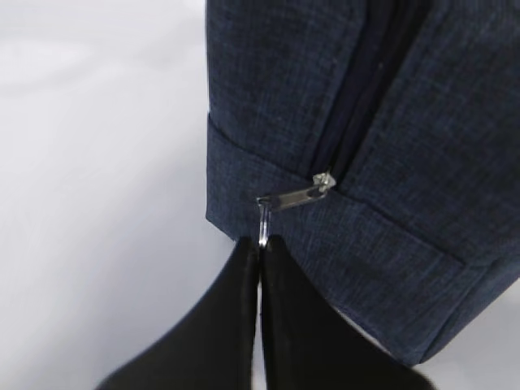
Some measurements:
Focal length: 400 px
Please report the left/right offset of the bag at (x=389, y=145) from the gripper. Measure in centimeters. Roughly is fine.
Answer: Roughly 3 cm to the right for the bag at (x=389, y=145).
